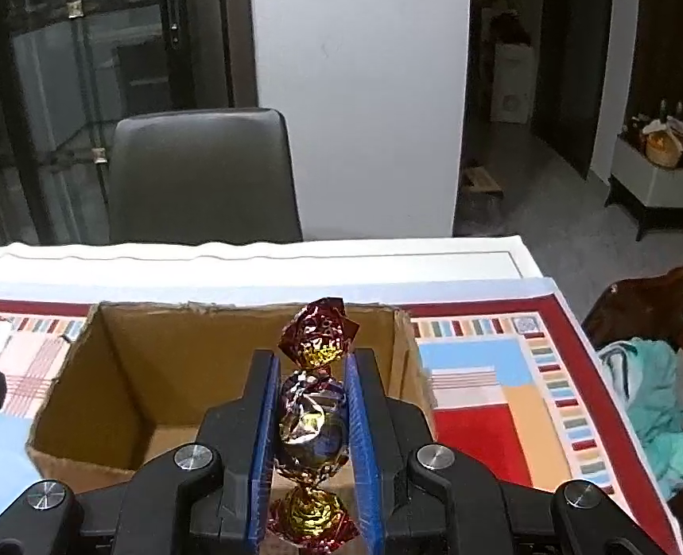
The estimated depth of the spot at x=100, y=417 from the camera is 1 ft.
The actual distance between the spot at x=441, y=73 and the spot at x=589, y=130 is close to 6 ft.
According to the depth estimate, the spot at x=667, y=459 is 2 ft from the camera.
